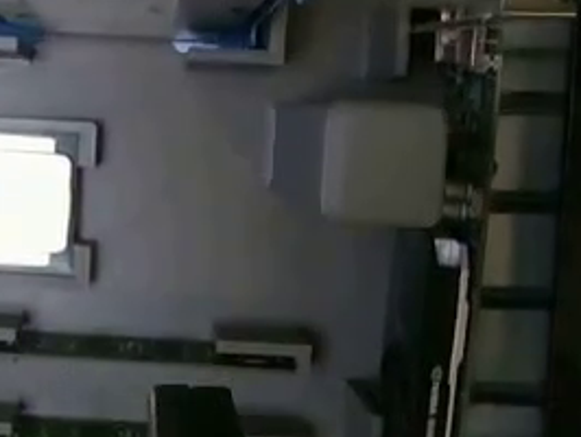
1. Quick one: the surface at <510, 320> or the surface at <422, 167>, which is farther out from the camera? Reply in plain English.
Depth comparison of the surface at <422, 167> and the surface at <510, 320>: the farther is the surface at <510, 320>.
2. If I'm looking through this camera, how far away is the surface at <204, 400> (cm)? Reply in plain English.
From the viewpoint of this photo, the surface at <204, 400> is 14.3 cm away.
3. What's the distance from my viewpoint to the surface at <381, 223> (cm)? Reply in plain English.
The camera sees the surface at <381, 223> at a depth of 21.0 cm.
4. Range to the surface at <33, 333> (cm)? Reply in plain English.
From the viewpoint of this photo, the surface at <33, 333> is 33.0 cm away.
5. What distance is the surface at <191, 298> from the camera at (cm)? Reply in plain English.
The range from the camera to the surface at <191, 298> is 33.9 cm.
